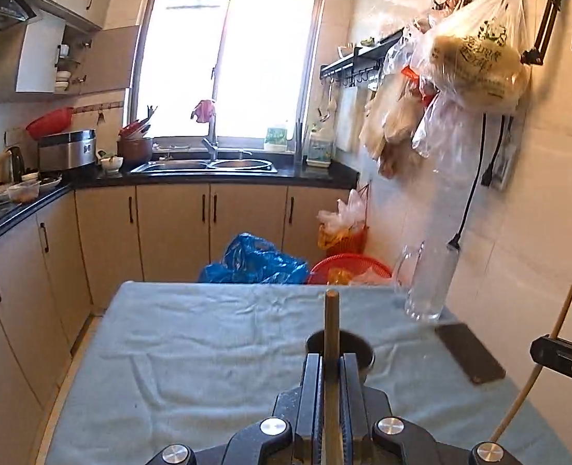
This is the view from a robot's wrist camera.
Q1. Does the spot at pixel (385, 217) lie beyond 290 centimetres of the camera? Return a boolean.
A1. False

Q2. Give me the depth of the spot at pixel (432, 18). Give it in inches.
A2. I'd estimate 26.8 inches.

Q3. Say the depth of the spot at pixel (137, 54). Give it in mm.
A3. Estimated at 1680 millimetres.

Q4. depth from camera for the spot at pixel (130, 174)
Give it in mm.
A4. It's 1439 millimetres away.

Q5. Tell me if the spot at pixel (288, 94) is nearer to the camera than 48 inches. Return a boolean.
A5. False

